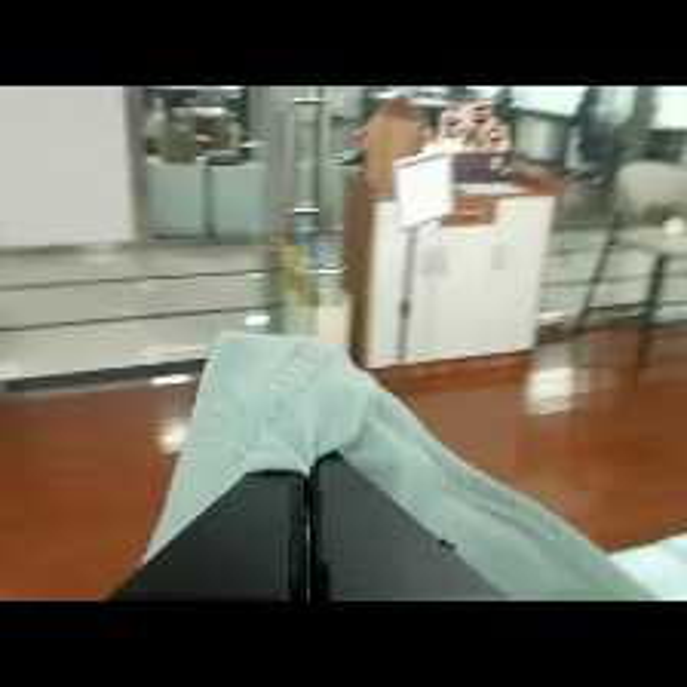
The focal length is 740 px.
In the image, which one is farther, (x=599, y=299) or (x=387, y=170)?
(x=599, y=299)

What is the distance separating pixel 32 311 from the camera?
9.020ft

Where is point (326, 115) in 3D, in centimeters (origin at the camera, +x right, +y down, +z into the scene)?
(2.4, -84.6, 258.7)

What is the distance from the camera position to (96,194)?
270.8cm

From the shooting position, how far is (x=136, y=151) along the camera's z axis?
269.6 centimetres

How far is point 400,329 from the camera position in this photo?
107.44 inches

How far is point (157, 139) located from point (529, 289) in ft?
5.058

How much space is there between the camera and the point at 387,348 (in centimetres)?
273.7

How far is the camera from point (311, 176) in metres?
2.687

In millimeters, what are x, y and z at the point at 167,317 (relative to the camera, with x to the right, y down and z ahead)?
(-595, -149, 2871)

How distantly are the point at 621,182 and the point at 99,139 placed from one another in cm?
216.3

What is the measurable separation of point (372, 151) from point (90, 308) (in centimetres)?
121.8

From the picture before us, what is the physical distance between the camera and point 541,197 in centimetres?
278.4

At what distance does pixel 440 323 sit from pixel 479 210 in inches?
17.48

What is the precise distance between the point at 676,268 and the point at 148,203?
2322 mm

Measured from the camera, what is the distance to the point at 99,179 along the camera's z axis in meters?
2.691

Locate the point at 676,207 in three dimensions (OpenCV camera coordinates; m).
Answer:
(1.587, -0.663, 3.281)

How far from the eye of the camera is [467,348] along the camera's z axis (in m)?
2.908

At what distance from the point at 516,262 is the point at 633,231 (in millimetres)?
780
